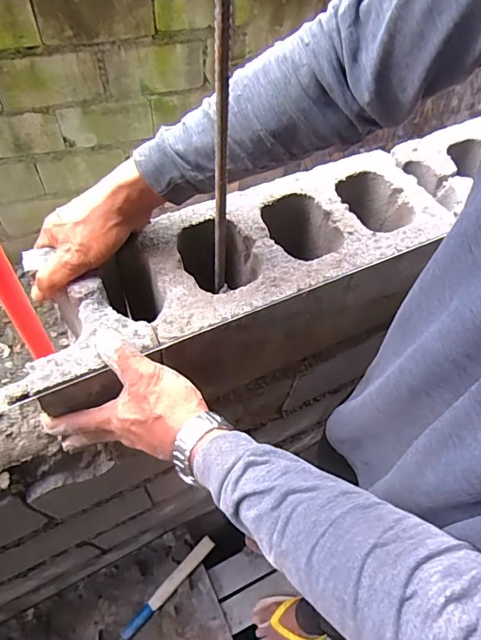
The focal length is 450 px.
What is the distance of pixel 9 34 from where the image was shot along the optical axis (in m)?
1.64

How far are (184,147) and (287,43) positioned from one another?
11.7cm

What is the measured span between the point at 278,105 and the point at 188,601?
1.27m

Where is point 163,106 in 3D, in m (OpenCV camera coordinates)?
(-0.371, -1.034, 2.181)

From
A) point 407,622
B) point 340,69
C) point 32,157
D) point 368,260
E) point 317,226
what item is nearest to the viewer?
point 407,622

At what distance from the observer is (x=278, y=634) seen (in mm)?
1181

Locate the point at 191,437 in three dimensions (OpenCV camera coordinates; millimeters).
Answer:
(-40, 95, 365)

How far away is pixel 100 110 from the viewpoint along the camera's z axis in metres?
2.04

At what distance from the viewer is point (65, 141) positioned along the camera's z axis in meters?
2.10

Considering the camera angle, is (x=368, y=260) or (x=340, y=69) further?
(x=368, y=260)

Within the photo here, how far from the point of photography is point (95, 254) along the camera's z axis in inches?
16.88

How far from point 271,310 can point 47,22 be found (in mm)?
1771

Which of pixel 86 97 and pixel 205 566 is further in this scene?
pixel 86 97

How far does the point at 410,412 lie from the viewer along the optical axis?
0.39 m

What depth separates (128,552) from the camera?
1.27 metres

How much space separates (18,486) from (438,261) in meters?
0.54

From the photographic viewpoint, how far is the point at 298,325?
1.755ft

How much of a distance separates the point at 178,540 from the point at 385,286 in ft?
3.43

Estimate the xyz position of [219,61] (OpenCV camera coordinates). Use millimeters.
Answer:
(-14, -169, 294)

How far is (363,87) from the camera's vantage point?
0.34 meters

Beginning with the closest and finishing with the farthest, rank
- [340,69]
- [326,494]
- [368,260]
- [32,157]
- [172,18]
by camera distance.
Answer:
[326,494] < [340,69] < [368,260] < [172,18] < [32,157]

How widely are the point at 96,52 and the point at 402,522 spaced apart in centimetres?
204.7

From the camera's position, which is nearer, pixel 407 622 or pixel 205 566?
pixel 407 622
